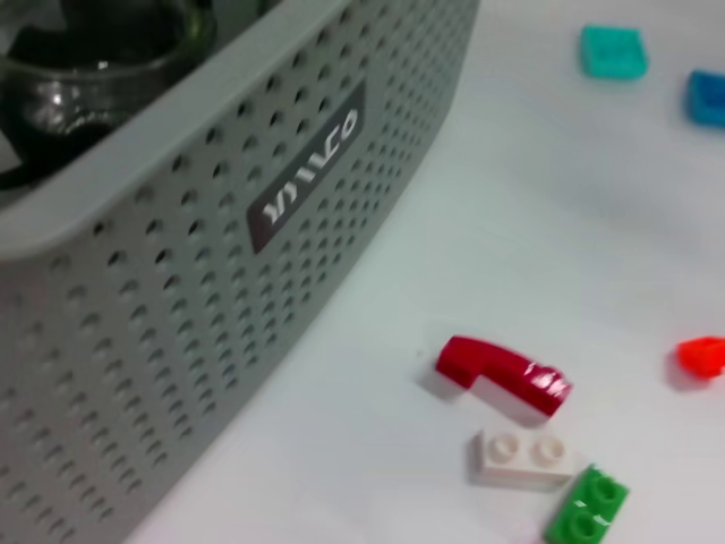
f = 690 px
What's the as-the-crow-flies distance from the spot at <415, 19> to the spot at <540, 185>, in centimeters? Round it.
14 centimeters
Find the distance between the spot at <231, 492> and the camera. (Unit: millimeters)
243 millimeters
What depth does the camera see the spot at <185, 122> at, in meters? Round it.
0.12 meters
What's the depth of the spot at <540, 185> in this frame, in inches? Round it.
13 inches
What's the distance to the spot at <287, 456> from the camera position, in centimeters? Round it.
25 centimeters
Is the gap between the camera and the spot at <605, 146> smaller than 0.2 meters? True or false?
false
